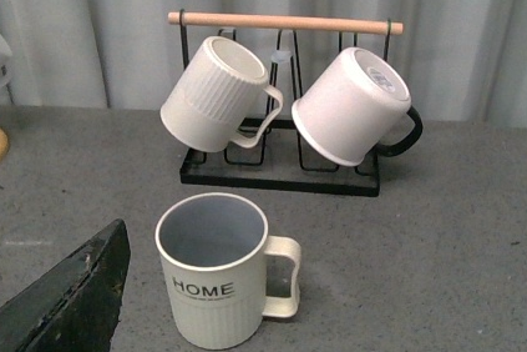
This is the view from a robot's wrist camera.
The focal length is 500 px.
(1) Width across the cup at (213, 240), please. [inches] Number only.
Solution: 3.9
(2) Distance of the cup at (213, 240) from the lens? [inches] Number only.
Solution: 16.9
